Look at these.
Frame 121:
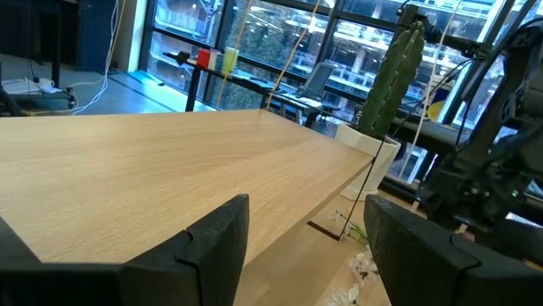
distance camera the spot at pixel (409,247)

~7.2 cm.

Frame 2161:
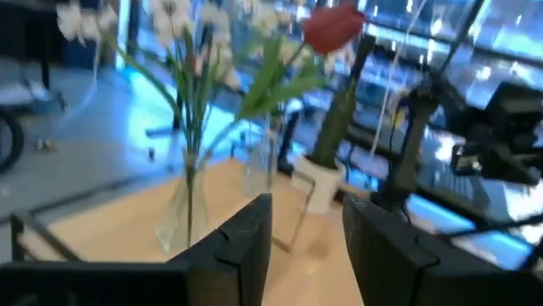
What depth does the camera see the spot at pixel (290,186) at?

~59.9 cm.

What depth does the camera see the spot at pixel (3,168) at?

~168.2 cm.

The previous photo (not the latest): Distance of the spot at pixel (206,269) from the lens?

~6.4 cm.

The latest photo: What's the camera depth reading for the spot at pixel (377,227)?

~7.5 cm.

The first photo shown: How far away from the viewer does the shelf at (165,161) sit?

~21.4 cm.

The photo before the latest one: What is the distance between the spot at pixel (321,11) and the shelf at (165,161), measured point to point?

~338.9 cm.

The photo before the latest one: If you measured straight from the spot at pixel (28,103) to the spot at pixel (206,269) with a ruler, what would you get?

~283.8 cm.

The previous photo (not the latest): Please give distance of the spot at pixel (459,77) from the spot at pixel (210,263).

~152.4 cm.

